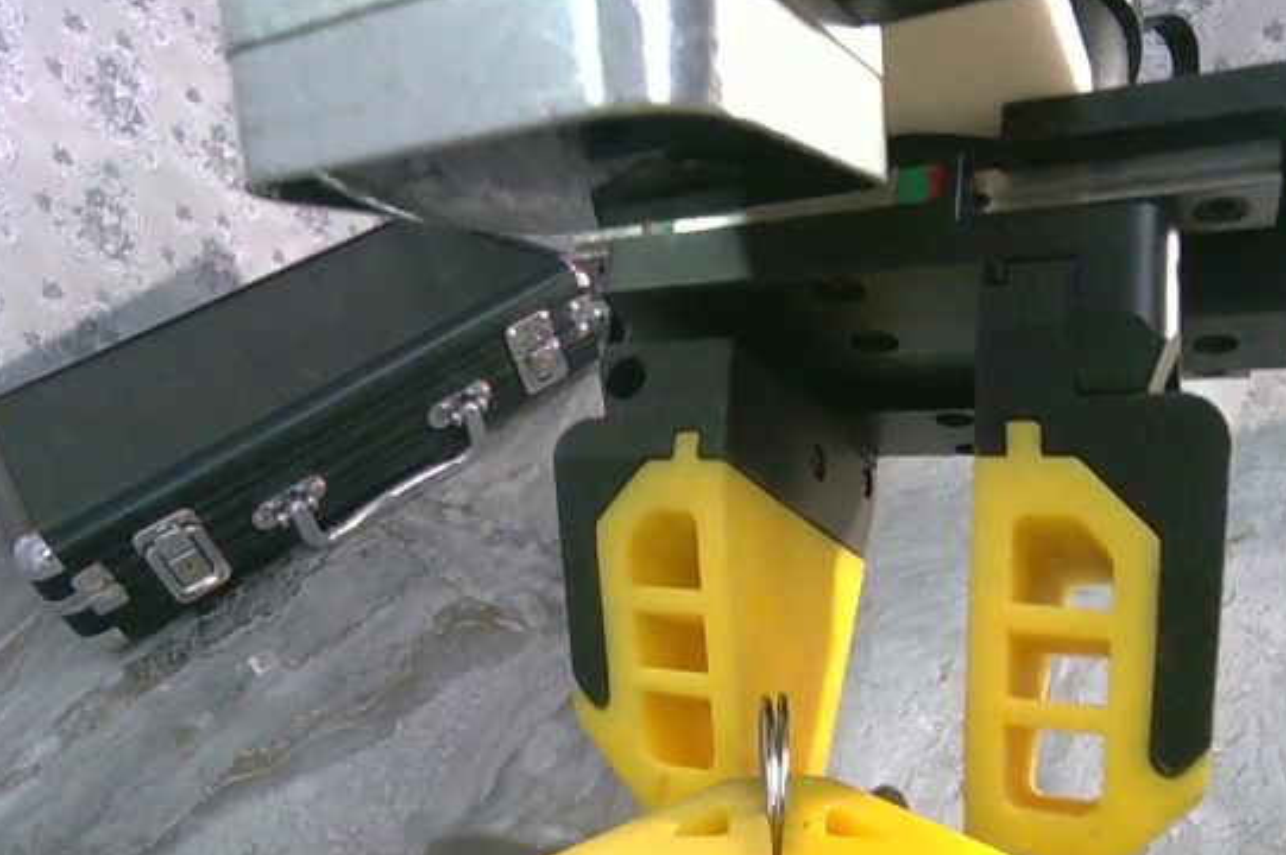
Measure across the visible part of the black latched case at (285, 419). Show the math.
Physical span ≈ 28.4 cm
Endpoints: (11, 543), (585, 285)
Span in pixels = √((585 − 11)² + (543 − 285)²) = 629 px
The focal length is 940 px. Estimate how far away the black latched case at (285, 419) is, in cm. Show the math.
Depth = focal length × physical span / span in pixels = 940 × 28.4 / 629 = 42.4 cm
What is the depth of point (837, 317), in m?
0.122
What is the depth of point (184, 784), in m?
0.358
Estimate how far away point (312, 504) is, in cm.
44.1
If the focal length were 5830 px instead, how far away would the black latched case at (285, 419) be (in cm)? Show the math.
Depth = focal length × physical span / span in pixels = 5830 × 28.4 / 629 = 263.2 cm
